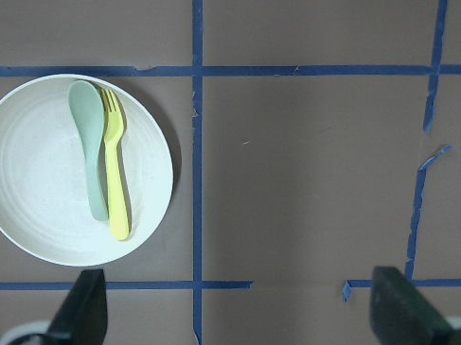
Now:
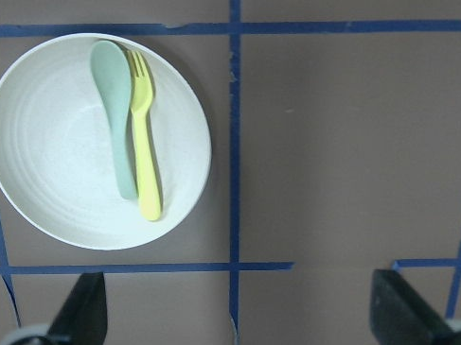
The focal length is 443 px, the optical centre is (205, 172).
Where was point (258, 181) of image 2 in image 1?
[219, 205]
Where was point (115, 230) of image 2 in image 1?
[89, 248]
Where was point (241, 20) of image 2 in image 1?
[203, 64]
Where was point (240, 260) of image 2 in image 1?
[203, 279]
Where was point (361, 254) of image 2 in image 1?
[314, 275]
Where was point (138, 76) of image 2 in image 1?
[111, 111]
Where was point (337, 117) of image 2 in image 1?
[287, 149]
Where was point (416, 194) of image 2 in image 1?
[362, 219]
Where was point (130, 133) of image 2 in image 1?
[102, 161]
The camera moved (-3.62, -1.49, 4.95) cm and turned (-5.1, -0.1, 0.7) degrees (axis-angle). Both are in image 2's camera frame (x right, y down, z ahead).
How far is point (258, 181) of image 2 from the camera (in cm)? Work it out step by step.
Same point in image 1: (219, 205)
Lens distortion: small
Corrected for the turn = (219, 205) rotated by (5.1, 0.1, -0.7) degrees = (220, 165)
Shift in x = 220 - 258 = -38 px
Pixels from centre = 220 - 205 = 15 px
Depth = (focal length · move right - pixels from centre · move ahead) / shift = (443 · (-3.62) - 15 · 4.95) / (-38) = (-1603.66 - 74.25) / (-38) = -1677.91 / (-38) = 44.2 cm
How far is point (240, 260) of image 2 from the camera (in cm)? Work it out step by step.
Same point in image 1: (203, 279)
Lens distortion: small
Corrected for the turn = (203, 279) rotated by (5.1, 0.1, -0.7) degrees = (205, 238)
Shift in x = 205 - 240 = -35 px
Pixels from centre = 205 - 205 = 0 px
Depth = (focal length · move right - pixels from centre · move ahead) / shift = (443 · (-3.62) - 0 · 4.95) / (-35) = (-1603.66 - 0) / (-35) = -1603.66 / (-35) = 45.8 cm
